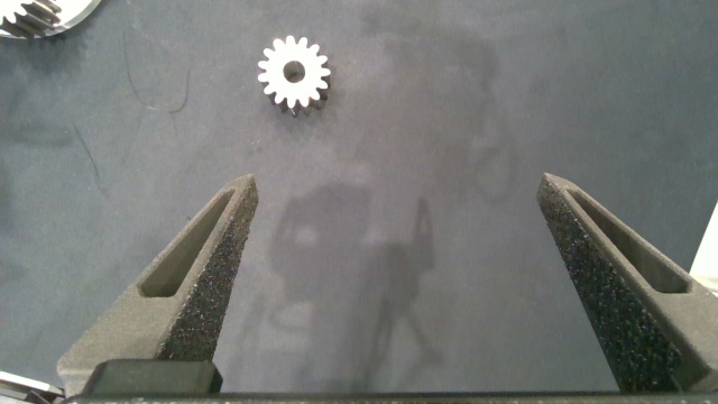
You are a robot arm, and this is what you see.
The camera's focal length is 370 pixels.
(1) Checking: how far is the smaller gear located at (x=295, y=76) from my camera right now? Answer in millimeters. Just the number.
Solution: 274
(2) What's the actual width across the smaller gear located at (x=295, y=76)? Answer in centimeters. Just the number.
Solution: 4.5
